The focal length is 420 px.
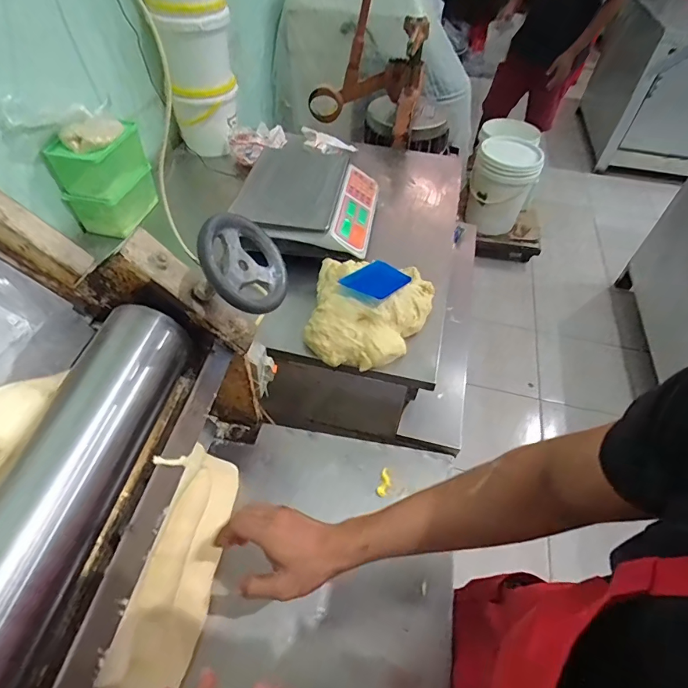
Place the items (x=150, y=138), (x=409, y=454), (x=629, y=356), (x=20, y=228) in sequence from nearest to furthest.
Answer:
(x=20, y=228), (x=409, y=454), (x=150, y=138), (x=629, y=356)

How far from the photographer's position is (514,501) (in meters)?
0.434

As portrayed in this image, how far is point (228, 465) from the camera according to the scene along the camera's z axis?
713mm

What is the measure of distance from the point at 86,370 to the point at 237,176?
91.7cm

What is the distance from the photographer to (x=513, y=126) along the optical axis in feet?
7.214

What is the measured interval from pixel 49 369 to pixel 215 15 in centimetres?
102.5

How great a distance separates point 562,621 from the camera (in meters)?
0.290

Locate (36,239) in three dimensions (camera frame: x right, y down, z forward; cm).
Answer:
(-37.3, -12.7, 51.3)

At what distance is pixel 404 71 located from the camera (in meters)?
1.316

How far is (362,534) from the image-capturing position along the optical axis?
0.477 m

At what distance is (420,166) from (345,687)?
1292mm

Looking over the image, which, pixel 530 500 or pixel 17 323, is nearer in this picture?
pixel 530 500

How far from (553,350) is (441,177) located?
106.2cm

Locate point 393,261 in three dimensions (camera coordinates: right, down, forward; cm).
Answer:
(16.3, -27.2, 138.8)

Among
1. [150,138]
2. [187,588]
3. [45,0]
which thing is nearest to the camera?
[187,588]

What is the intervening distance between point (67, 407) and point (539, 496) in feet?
1.682

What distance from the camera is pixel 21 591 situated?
35.8 cm

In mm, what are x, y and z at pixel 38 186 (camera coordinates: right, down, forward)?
(-671, -345, 929)

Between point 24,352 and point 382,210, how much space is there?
91.9 centimetres

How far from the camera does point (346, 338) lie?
787mm

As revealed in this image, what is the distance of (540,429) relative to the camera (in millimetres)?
1844

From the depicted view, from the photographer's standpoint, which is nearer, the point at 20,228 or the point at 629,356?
the point at 20,228

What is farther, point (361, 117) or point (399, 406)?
point (361, 117)
